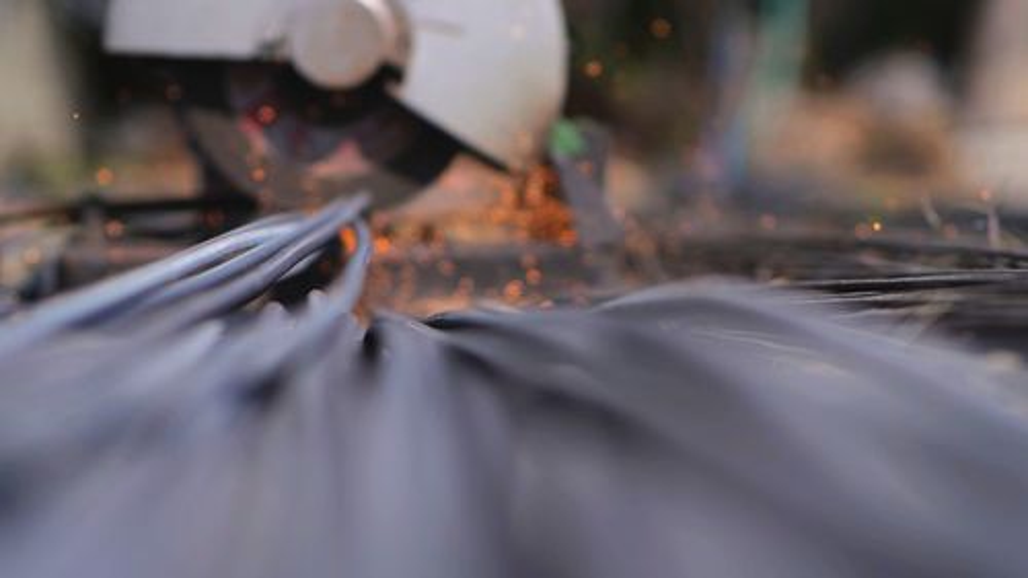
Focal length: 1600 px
In this image, the depth of the cutting disc at <309, 136> is roughly 1.47 m.
